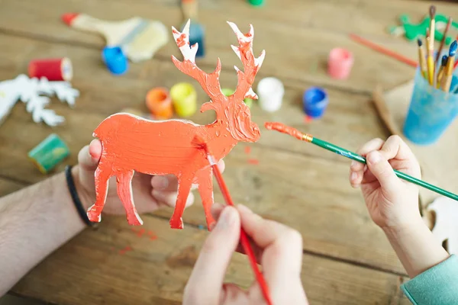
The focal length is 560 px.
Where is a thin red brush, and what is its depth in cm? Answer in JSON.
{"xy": [383, 49], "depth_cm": 77.7}
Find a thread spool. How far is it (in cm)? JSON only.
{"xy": [52, 69], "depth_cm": 74.4}
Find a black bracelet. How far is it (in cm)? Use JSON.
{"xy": [76, 197], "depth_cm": 59.8}
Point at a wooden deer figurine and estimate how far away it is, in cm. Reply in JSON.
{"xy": [178, 136], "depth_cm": 51.1}
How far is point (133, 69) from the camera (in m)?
0.769
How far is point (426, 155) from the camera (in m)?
0.664
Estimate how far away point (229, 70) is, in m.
0.755
